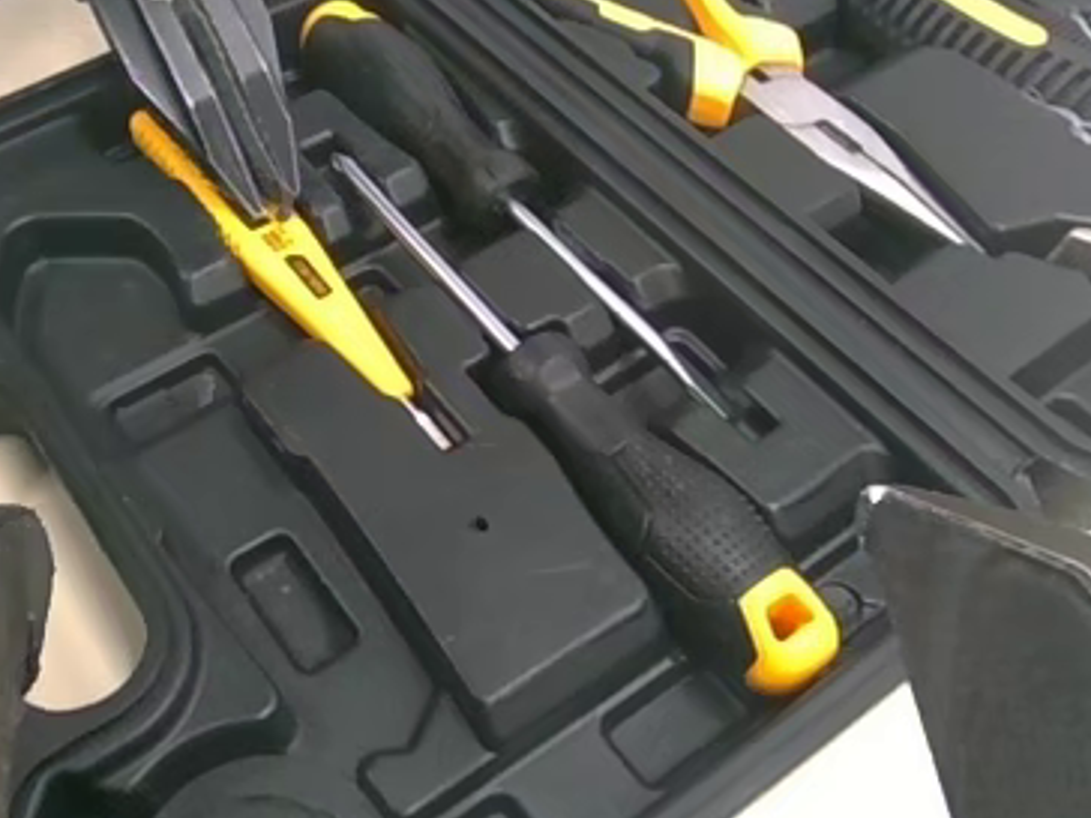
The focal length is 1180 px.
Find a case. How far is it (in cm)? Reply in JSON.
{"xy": [412, 735], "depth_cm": 21.5}
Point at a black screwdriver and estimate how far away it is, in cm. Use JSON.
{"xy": [684, 525], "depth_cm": 22.0}
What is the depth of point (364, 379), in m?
0.252
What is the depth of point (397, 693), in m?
0.220
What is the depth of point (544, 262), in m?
0.268
